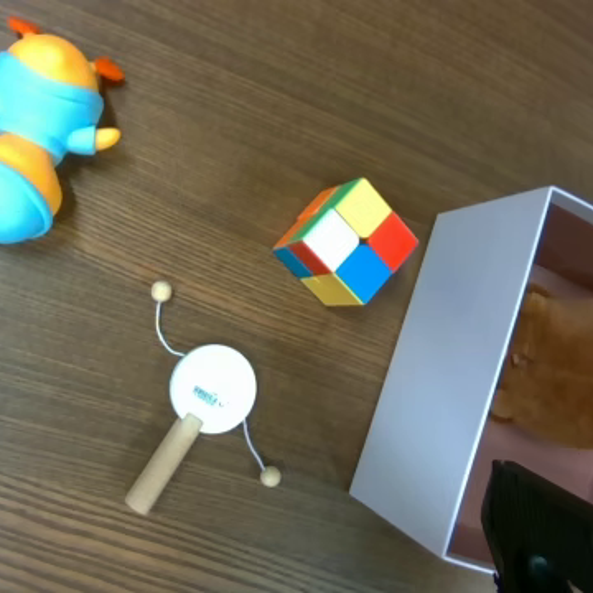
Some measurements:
Q1. Would a robot that believes the short wooden handle near 173,447 is further right than the brown plush near 587,386 in this view be mistaken?
A1. yes

Q2. Which way must the camera pan, left or right, for the brown plush near 587,386 to leave the frame without ever passing the middle?
A2. left

Q3. To hold on to the short wooden handle near 173,447 for as long as possible while panning, which way should the camera go, left or right?
A3. left

